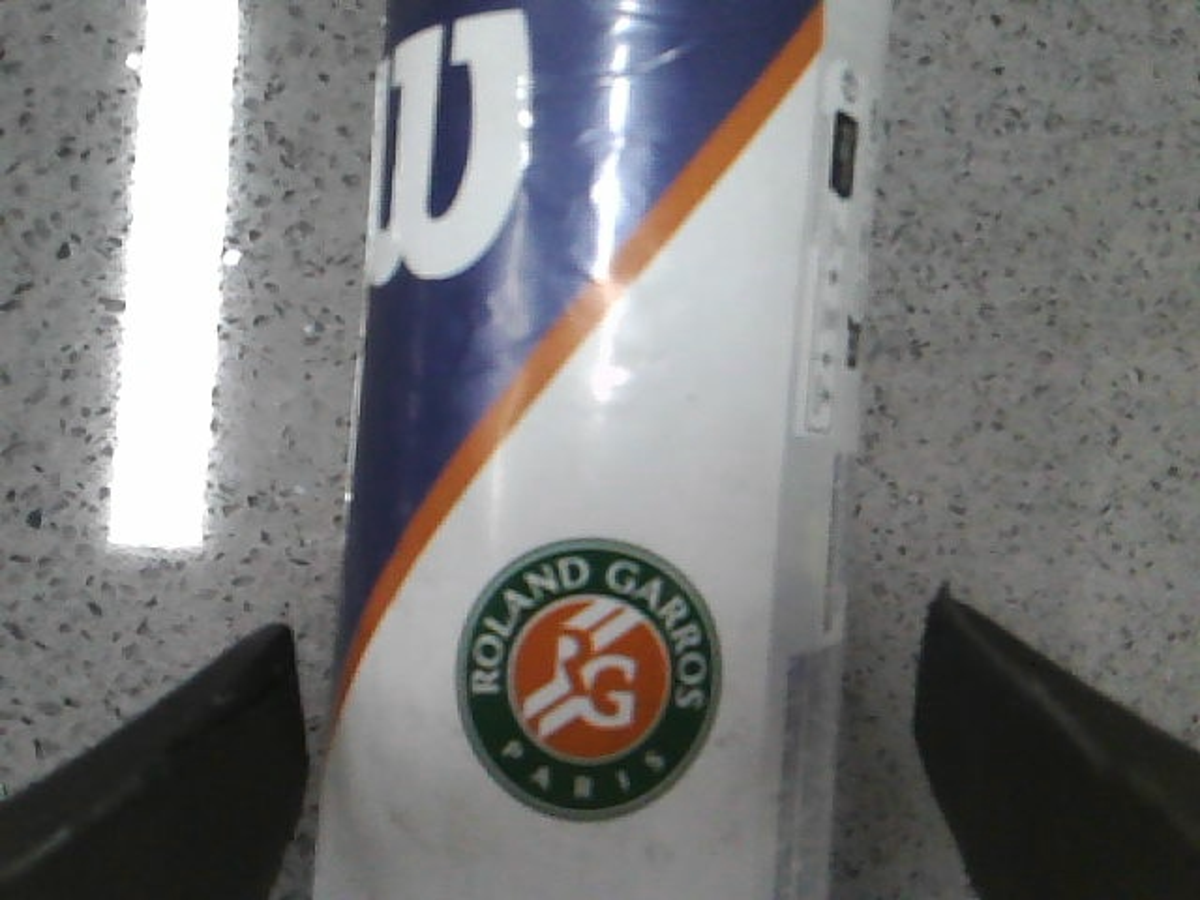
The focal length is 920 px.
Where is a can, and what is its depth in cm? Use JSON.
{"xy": [585, 707], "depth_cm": 10.0}
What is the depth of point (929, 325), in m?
0.191
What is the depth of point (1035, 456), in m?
0.197
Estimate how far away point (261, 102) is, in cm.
16.2
